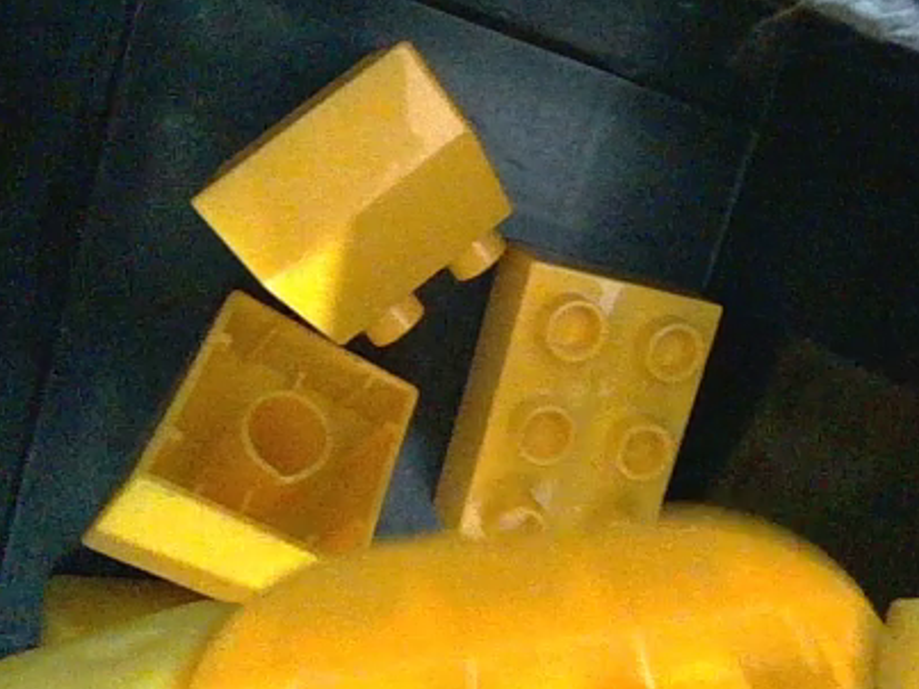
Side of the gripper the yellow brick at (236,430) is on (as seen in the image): left
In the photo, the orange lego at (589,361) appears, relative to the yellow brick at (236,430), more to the right.
